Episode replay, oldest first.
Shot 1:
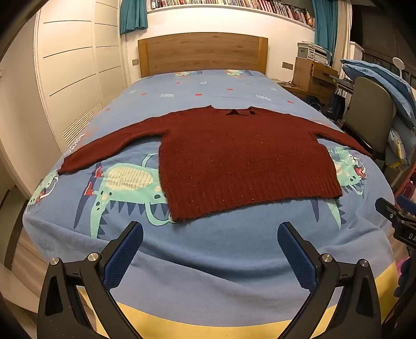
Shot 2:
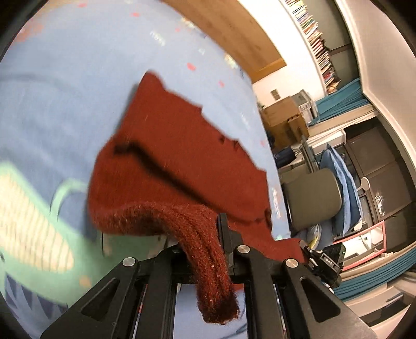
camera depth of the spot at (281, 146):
205.7 cm
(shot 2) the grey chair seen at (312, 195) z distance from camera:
99.6 cm
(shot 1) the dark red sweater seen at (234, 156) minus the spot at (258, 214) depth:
9.5 cm
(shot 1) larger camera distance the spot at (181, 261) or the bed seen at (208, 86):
the bed seen at (208, 86)
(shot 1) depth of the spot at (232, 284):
20.8 cm
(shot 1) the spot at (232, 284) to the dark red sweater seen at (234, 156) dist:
27.7 cm
